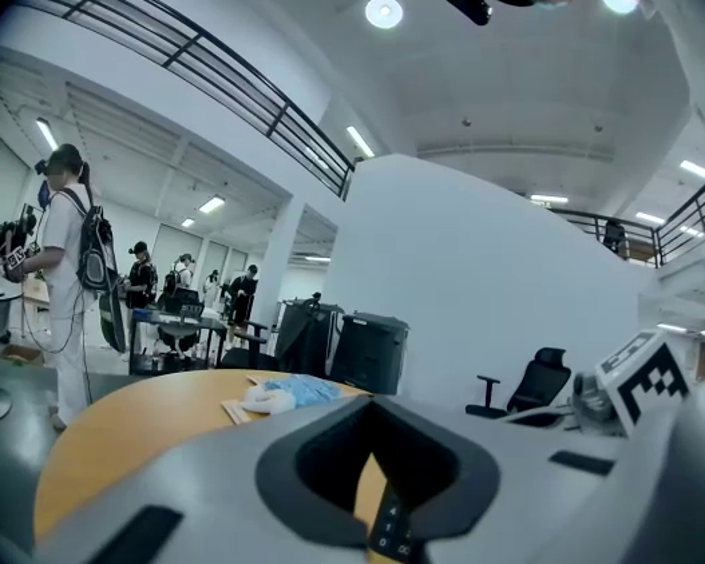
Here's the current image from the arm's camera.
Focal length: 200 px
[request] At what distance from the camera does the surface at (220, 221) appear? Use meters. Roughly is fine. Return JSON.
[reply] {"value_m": 4.1}
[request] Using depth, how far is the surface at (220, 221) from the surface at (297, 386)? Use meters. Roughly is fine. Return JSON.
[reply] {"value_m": 4.8}
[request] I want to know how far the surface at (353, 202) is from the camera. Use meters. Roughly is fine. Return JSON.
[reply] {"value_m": 3.0}
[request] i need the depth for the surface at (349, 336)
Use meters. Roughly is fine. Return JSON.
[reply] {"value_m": 1.7}
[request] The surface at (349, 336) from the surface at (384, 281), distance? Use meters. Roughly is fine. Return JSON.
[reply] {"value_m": 0.9}
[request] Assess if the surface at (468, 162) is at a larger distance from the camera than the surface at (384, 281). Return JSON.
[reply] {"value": true}
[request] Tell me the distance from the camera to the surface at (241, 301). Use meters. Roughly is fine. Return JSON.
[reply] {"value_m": 2.7}
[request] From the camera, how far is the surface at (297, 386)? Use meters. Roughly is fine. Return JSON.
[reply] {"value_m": 0.6}
